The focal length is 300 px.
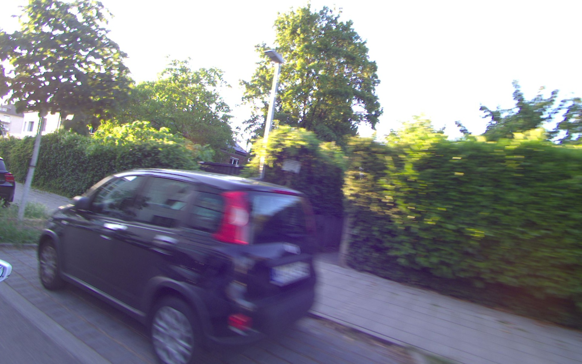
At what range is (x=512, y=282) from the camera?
4646 millimetres

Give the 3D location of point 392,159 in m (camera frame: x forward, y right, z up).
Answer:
(5.67, 1.89, 0.56)

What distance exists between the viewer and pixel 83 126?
6.69m

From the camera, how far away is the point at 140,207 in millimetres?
2751

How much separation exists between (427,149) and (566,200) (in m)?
2.03

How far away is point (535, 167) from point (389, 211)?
2.28 m

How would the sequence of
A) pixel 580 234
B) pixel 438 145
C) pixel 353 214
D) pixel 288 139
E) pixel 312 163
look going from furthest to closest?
pixel 312 163 → pixel 288 139 → pixel 353 214 → pixel 438 145 → pixel 580 234

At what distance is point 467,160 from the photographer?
4.97 m

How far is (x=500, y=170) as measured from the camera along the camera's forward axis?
4706mm

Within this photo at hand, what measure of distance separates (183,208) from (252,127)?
21.2 metres

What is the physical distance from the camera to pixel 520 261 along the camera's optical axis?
15.2ft

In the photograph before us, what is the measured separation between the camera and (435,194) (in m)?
5.17

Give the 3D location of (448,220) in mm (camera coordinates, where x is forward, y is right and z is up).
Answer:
(5104, 2657, -498)

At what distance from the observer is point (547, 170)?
4.43 m

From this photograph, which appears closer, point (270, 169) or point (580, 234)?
point (580, 234)

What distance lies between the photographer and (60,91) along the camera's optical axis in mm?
5747

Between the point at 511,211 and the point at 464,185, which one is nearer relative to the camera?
the point at 511,211

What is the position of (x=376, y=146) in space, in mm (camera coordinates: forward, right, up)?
(5961, 1666, 827)

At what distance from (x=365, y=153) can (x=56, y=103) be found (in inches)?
249

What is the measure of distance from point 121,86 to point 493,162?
6.79 m

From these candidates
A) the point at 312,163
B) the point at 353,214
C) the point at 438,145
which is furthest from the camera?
the point at 312,163

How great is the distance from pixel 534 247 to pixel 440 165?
177cm

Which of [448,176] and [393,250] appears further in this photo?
[393,250]
